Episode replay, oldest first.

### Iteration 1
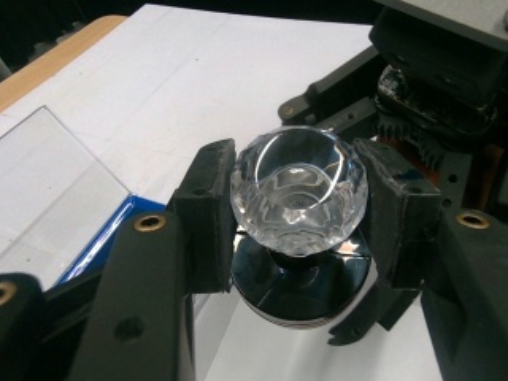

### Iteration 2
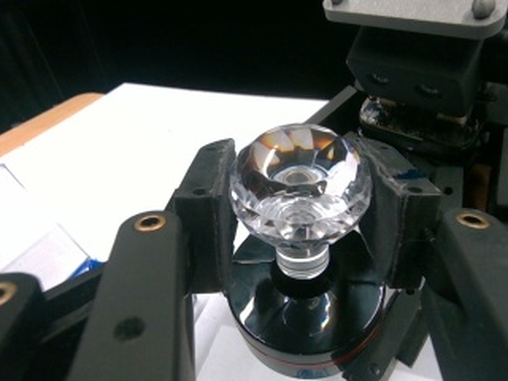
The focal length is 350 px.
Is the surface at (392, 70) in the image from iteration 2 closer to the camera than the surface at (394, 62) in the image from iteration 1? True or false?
true
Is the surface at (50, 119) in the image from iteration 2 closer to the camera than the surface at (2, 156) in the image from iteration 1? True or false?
false
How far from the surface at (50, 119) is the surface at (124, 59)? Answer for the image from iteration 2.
88.0 cm
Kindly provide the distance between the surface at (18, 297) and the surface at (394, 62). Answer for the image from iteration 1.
13.9 cm
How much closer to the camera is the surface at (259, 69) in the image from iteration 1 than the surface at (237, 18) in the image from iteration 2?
57.7 cm
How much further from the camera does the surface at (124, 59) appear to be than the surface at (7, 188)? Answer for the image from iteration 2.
108.3 cm
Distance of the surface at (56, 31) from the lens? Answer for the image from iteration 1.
205.9 cm
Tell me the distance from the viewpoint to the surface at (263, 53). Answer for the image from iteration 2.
98.5 cm
